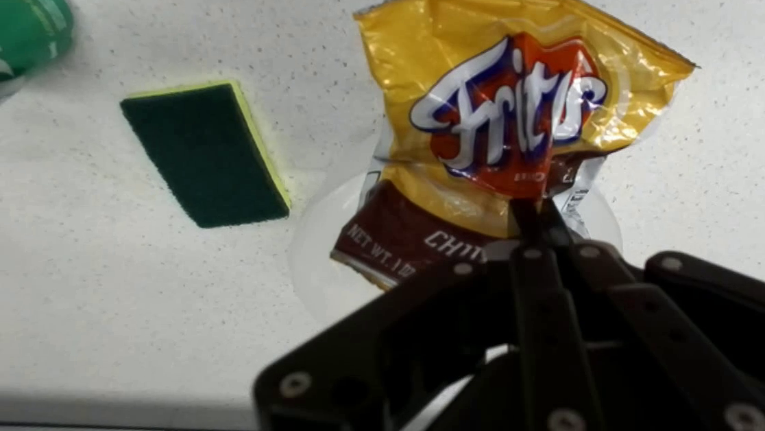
Tell me the width of the sponge in the real world. Answer in cm.
Answer:
7.2
What's the range from the camera to the can in cm?
Answer:
25.1
depth from camera for the sponge
Answer in cm.
Answer:
31.2
